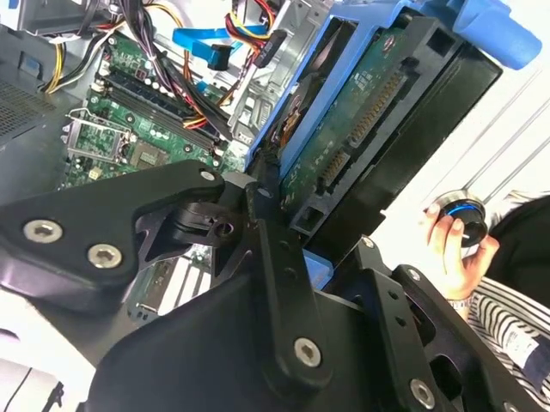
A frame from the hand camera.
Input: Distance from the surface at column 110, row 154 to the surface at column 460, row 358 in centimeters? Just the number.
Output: 43.3
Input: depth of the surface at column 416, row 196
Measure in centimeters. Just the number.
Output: 47.2
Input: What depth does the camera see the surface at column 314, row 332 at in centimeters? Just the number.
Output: 6.7
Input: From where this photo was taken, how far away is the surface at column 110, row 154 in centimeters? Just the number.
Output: 42.5
